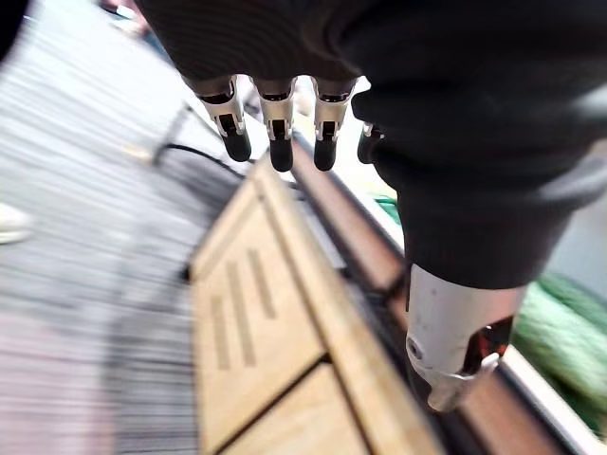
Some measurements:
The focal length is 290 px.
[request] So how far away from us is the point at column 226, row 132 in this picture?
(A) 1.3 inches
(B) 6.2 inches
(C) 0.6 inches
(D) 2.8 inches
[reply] B
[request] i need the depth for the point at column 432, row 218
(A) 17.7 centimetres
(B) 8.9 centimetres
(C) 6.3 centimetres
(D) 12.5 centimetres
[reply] C
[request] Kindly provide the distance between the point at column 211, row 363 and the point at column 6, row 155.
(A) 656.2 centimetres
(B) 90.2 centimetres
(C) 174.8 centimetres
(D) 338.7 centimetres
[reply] B
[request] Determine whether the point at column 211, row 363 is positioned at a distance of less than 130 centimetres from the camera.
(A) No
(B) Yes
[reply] B
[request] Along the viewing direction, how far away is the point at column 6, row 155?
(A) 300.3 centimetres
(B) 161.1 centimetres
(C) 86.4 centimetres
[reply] C
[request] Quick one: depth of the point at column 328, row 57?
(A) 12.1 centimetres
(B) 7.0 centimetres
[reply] B
